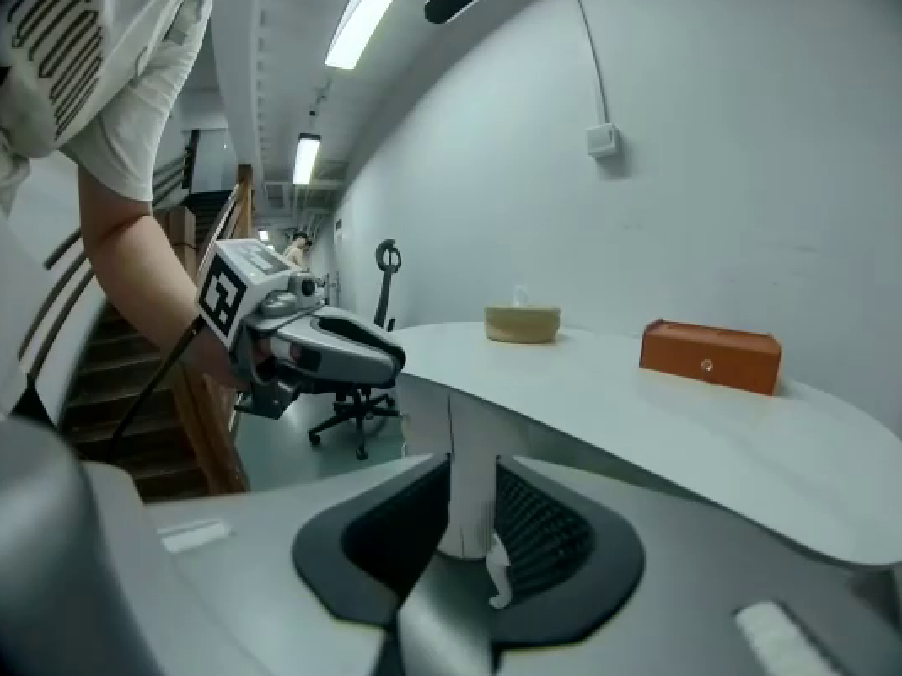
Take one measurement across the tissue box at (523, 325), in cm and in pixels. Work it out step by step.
True size ≈ 20.4 cm
Opposite edges: (484, 324), (558, 326)
Size in the image = √((558 − 484)² + (326 − 324)²) = 74 px
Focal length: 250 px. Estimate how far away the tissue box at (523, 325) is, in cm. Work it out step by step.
Depth = focal length × true size ÷ size in the image = 250 × 20.4 ÷ 74 = 68.9 cm
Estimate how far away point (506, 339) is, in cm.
69.0
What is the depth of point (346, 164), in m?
2.91
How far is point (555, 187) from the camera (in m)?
0.79
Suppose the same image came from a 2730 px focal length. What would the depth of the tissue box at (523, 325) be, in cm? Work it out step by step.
Depth = focal length × true size ÷ size in the image = 2730 × 20.4 ÷ 74 = 752.6 cm
